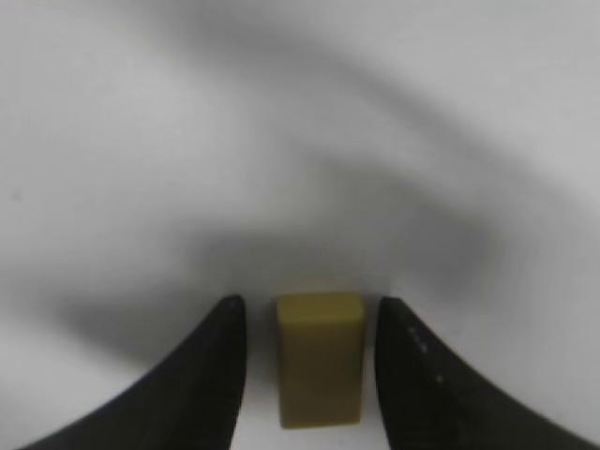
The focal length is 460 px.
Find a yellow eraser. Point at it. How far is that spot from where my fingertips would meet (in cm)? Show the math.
Where the fingertips would meet: at (308, 329), depth: about 12.0 cm
Yellow eraser: at (322, 325), depth: about 11.0 cm
Forward = object depth - fingertip depth = 11.0 - 12.0 = -1.0 cm
Right of the fingertips: about 0.3 cm
Down from the fingertips: about -0.4 cm
Straight-line distance = sqrt(forward^2 + right^2 + down^2) = sqrt((-1.0)^2 + 0.3^2 + (-0.4)^2) = 1.1 cm
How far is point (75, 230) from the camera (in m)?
0.110
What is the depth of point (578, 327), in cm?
13.3
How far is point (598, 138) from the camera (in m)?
0.115
